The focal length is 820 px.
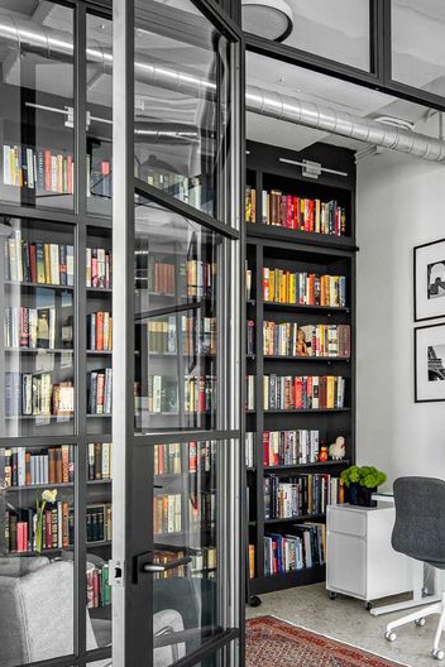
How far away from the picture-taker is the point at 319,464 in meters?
5.86

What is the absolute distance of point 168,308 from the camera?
2151 millimetres

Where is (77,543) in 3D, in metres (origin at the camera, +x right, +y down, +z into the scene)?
(-0.38, 0.56, 2.22)

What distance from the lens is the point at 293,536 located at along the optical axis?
570 centimetres

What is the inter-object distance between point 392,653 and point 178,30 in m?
3.27

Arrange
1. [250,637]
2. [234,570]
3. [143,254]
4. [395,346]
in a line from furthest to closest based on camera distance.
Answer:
[395,346], [250,637], [234,570], [143,254]

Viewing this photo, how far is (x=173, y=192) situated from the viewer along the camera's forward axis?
85.9 inches

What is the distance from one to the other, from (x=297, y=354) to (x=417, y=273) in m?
1.01

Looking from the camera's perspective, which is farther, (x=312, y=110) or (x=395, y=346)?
(x=395, y=346)

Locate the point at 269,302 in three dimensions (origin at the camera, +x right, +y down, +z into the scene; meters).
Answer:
(0.33, -0.22, 5.65)

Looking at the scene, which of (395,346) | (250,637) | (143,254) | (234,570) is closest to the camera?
(143,254)

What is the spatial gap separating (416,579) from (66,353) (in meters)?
3.67

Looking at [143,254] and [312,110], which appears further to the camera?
[312,110]

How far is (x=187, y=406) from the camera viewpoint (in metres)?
2.24

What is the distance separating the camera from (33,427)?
216 centimetres

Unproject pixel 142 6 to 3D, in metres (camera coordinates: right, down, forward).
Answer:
(-0.20, -0.81, 2.04)

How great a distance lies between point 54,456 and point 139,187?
74cm

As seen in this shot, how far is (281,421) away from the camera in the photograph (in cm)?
584

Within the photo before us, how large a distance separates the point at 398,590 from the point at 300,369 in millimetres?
1719

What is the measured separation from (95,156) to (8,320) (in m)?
0.50

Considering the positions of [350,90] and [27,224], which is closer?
[27,224]

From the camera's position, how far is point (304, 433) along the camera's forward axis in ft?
19.0

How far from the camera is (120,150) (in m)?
1.93
